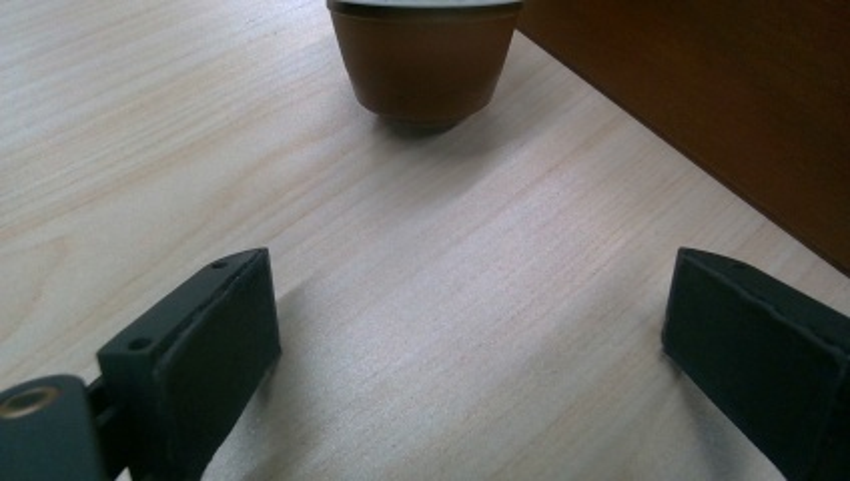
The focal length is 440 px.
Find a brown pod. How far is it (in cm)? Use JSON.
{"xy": [428, 55], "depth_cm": 9.7}
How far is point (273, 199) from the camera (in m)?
0.119
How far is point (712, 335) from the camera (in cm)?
7.5
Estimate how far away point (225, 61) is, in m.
0.144
